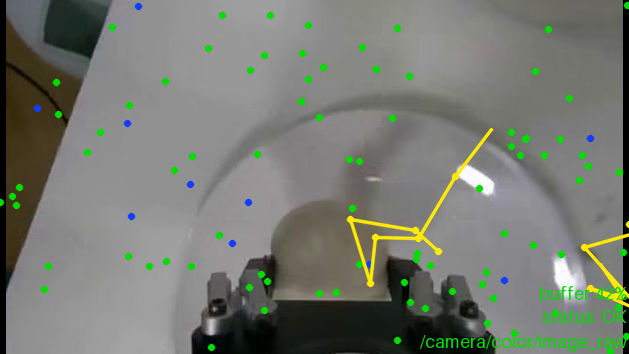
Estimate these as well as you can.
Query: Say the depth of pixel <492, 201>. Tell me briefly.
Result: Looking through the camera, pixel <492, 201> is about 30.1 centimeters away.
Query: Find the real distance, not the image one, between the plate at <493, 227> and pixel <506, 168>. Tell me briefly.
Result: The actual distance between the plate at <493, 227> and pixel <506, 168> is close to 4.8 centimeters.
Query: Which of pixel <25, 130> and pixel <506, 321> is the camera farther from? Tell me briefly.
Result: In this photo, of pixel <25, 130> and pixel <506, 321>, the more distant one is pixel <25, 130>.
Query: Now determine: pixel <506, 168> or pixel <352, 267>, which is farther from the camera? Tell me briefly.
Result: Of pixel <506, 168> and pixel <352, 267>, the one farther from the camera is pixel <506, 168>.
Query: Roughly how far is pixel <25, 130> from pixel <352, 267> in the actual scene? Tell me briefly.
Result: The 3D distance between pixel <25, 130> and pixel <352, 267> comes to 129.2 centimeters.
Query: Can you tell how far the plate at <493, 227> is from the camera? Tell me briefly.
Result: Along the camera's viewing axis, the plate at <493, 227> is 30.4 centimeters out.
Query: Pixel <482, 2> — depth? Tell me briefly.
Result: From the lens, pixel <482, 2> is about 31.8 centimeters away.
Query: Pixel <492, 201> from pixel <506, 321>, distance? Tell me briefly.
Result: A string stretched from pixel <492, 201> to pixel <506, 321> would measure 9.6 centimeters.
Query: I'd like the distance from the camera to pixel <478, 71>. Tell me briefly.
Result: The camera sees pixel <478, 71> at a depth of 31.6 centimeters.
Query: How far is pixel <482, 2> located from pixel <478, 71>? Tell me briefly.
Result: Going straight from pixel <482, 2> to pixel <478, 71> covers 5.8 centimeters.
